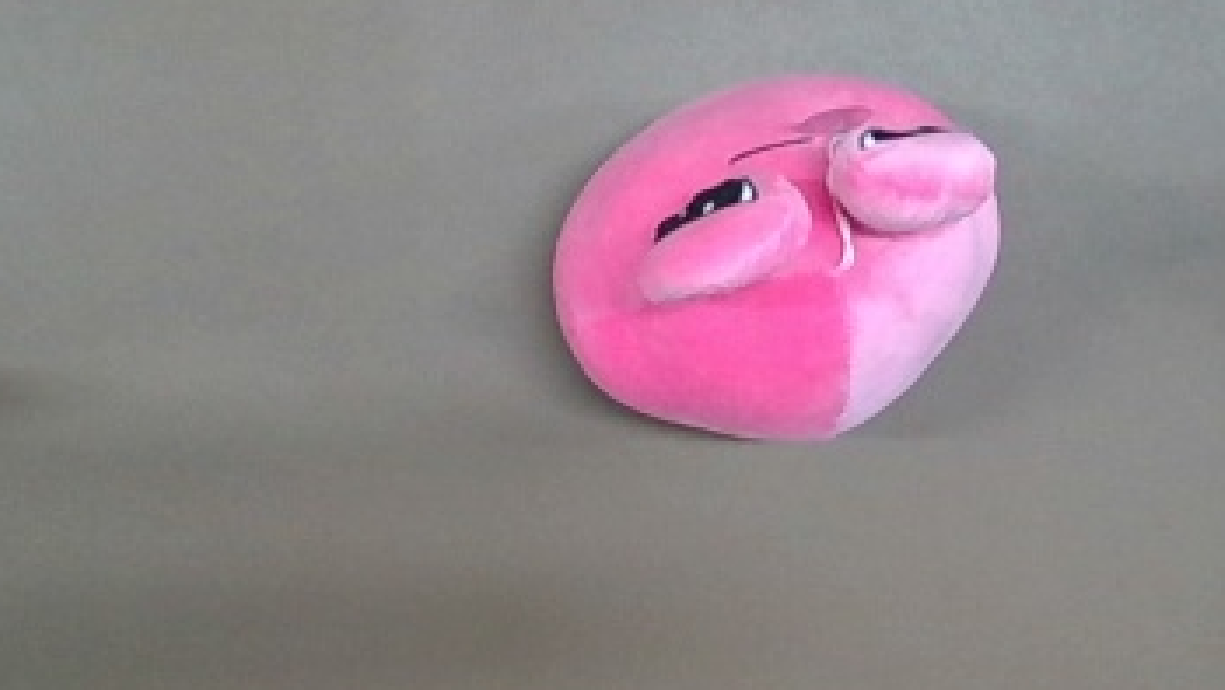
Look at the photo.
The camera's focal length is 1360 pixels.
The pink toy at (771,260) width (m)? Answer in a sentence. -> The physical width of the pink toy at (771,260) comes out to 0.181m.
